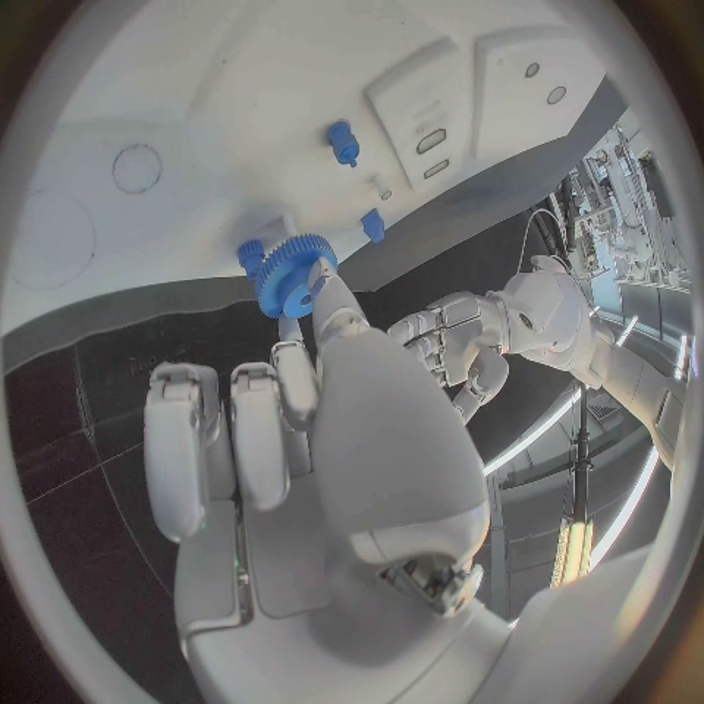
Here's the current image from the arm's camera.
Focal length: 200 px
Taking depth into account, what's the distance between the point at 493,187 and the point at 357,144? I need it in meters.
0.271 m
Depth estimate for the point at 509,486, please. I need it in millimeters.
2160 mm
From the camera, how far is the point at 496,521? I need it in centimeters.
157.1 cm
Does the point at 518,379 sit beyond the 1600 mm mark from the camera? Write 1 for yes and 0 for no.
0
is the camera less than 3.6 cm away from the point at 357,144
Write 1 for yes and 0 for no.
0
